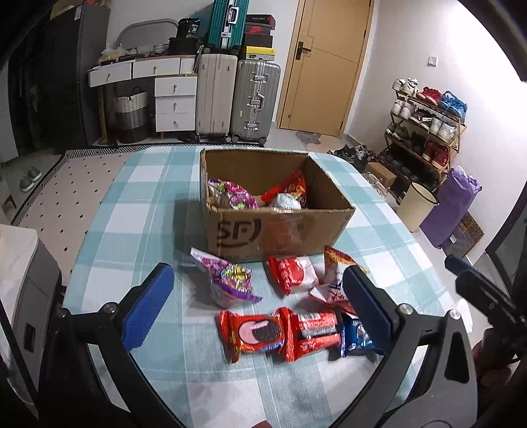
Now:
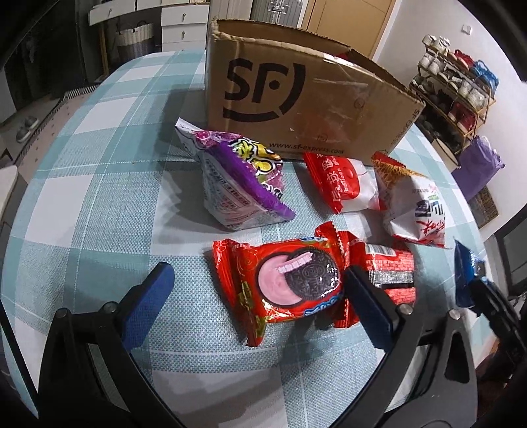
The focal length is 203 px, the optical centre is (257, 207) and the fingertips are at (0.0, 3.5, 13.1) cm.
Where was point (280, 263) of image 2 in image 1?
[250, 324]
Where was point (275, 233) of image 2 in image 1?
[251, 309]
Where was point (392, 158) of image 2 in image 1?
[333, 248]
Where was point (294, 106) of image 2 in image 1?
[257, 237]
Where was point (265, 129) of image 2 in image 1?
[242, 250]
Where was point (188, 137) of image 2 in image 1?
[199, 262]
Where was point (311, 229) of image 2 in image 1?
[272, 306]
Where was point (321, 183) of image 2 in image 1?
[278, 278]
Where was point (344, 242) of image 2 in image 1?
[286, 315]
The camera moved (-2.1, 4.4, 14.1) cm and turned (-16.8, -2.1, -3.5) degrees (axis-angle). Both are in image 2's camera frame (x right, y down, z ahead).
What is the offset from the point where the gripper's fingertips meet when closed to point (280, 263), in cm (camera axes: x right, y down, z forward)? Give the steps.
Match in image 1: (250, 324)
Lens distortion: too large to triangulate
Depth ≈ 12.1 cm
Right of the camera = (x − centre x) × depth / focal length = (280 − 257) × 12.1 / 203 = 1.4 cm
Down from the camera = (y − centre y) × depth / focal length = (263 − 207) × 12.1 / 203 = 3.3 cm
From the fingertips = (right, down, depth) − fingertips = (1.4, 3.3, 12.1) − (0.0, 3.5, 13.1) = (1.4, -0.2, -1.0) cm
Is that point where the fingertips would close? yes
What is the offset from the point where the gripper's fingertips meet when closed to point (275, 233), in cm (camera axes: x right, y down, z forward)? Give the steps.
Match in image 1: (251, 309)
Lens distortion: too large to triangulate
Depth ≈ 17.2 cm
Right of the camera = (x − centre x) × depth / focal length = (275 − 257) × 17.2 / 203 = 1.5 cm
Down from the camera = (y − centre y) × depth / focal length = (233 − 207) × 17.2 / 203 = 2.2 cm
From the fingertips = (right, down, depth) − fingertips = (1.5, 2.2, 17.2) − (0.0, 3.5, 13.1) = (1.5, -1.3, 4.1) cm
Is that point where the fingertips would close? no
